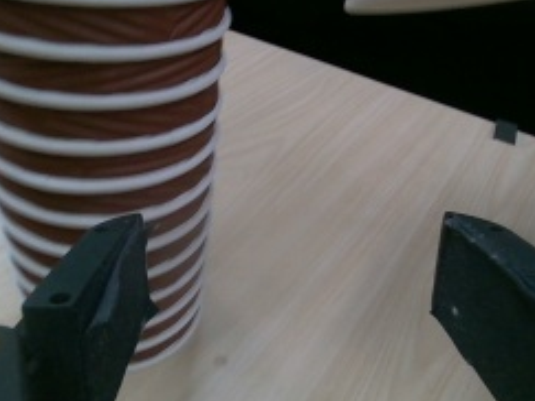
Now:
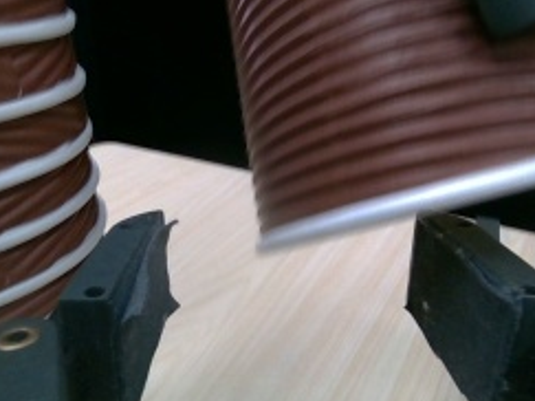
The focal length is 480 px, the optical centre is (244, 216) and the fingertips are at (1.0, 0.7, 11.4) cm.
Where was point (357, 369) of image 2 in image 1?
[377, 225]
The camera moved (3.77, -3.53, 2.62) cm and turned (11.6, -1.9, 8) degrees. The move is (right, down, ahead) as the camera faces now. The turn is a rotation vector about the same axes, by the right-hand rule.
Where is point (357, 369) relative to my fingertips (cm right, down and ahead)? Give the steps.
Same point in image 1: (377, 225)
Lens distortion: small
Corrected for the turn = (377, 225) rotated by (-11.6, 1.9, -8) degrees = (404, 304)
Shift in y = 304 - 369 = -65 px
Pixels from centre = 304 - 216 = 88 px
Depth = (focal length * move down - pixels from centre * move ahead) / shift = (480 * (-3.53) - 88 * 2.62) / (-65) = (-1694.4 - 230.56) / (-65) = -1924.96 / (-65) = 29.6 cm
Right of the camera = (x - centre x) * depth / focal length = (357 - 244) * 29.6 / 480 = 7.0 cm
Down from the camera = (y - centre y) * depth / focal length = (369 - 216) * 29.6 / 480 = 9.4 cm
Offset = (right, down, depth) - fingertips = (7.0, 9.4, 29.6) - (1.0, 0.7, 11.4) = (6.0, 8.7, 18.2) cm
Between the fingers? no
